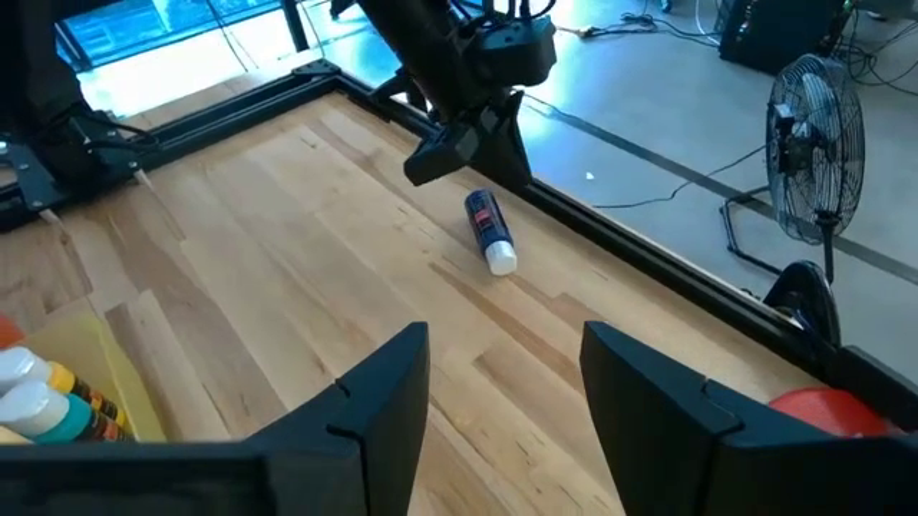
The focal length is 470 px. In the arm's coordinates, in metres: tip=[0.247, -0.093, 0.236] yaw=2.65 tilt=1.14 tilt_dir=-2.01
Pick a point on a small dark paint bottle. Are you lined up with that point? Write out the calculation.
Small dark paint bottle: at (488, 228)
Where the gripper would land, going straight down: below the image
Error right in the image ≈ -0.017 m
Error up in the image ≈ 0.273 m
Image right, in the arm's axes = (cos(yaw), sin(yaw)) = (cos(2.65), sin(2.65)) = (-0.882, 0.472)
Image up, in the arm's axes = (-sin(yaw), cos(yaw)) = (-0.472, -0.882)
Move = error right * image right + error up * image up = -0.017 * (-0.882, 0.472) + 0.273 * (-0.472, -0.882) = (-0.114, -0.249) m
Goal = tip + move = (0.247, -0.093) + (-0.114, -0.249) = (0.133, -0.342) m
Length of the move = sqrt((-0.114)^2 + (-0.249)^2) = 0.274 m
Lined up (within 0.02 m)? 0.274 >= 0.02, so no
